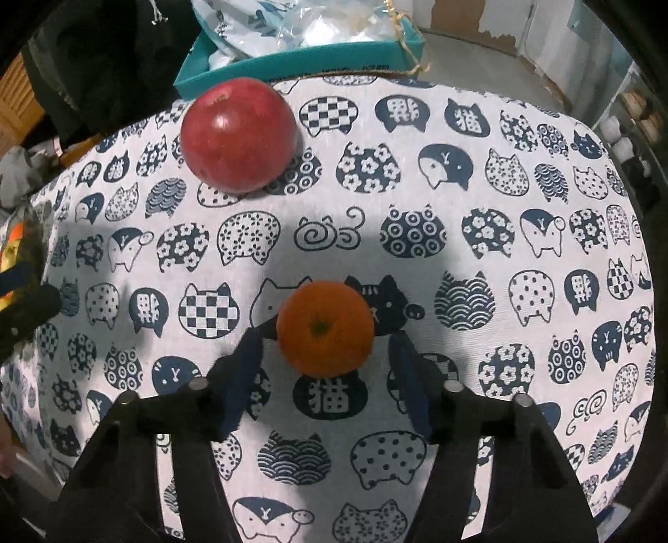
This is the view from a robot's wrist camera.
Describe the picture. A black gripper reaches around an orange fruit on a cat-patterned cloth, with a round red fruit and a teal box of plastic bags behind it.
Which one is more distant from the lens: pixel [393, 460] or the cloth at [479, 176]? cloth at [479, 176]
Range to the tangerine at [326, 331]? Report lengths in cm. 10.0
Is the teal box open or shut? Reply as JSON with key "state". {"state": "open"}
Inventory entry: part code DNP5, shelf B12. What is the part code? DNP5
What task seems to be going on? Picking up an orange fruit
